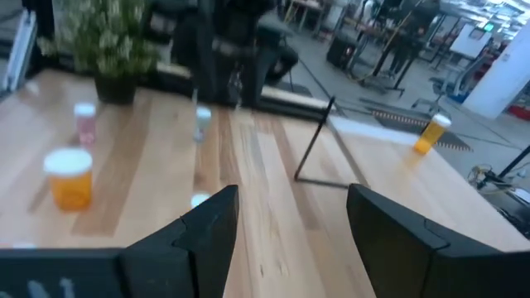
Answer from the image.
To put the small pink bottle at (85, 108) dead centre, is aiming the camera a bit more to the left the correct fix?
yes
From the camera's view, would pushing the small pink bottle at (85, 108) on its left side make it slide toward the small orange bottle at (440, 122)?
yes
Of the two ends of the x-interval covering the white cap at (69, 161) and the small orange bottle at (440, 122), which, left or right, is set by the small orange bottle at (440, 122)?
right
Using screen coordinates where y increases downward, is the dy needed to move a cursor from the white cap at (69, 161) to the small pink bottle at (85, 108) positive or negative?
negative
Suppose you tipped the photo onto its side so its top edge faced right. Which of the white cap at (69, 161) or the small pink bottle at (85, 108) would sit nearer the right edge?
the small pink bottle
